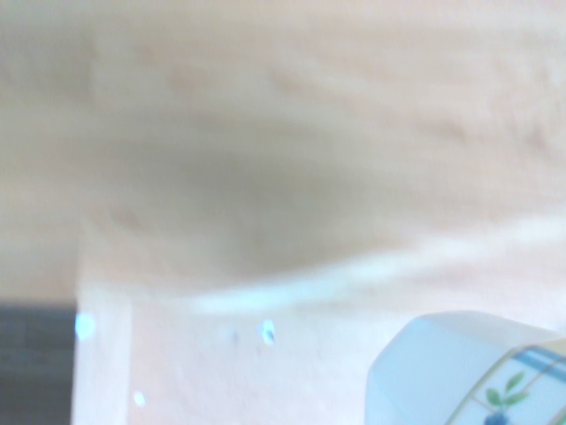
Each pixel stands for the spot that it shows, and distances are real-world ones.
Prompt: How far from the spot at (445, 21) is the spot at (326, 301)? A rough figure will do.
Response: 25cm

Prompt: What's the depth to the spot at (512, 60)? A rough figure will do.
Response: 44cm

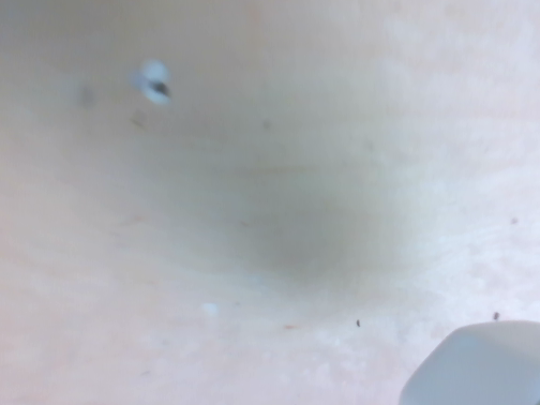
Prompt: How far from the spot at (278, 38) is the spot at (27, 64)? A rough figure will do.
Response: 10cm

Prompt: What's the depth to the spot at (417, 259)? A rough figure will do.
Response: 26cm

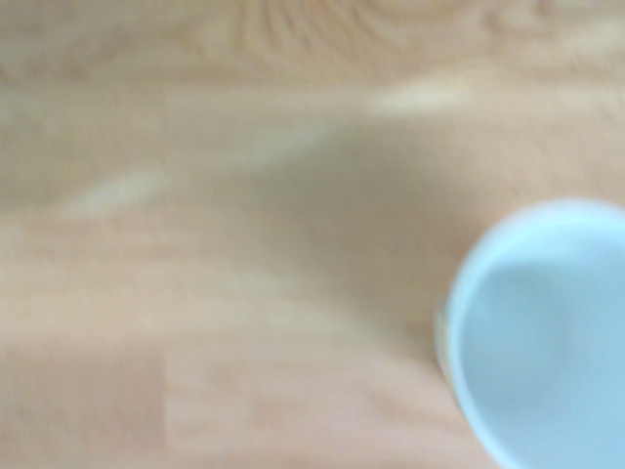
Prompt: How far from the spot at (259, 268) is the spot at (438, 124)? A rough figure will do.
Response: 10cm

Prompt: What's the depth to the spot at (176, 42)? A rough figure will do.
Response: 26cm

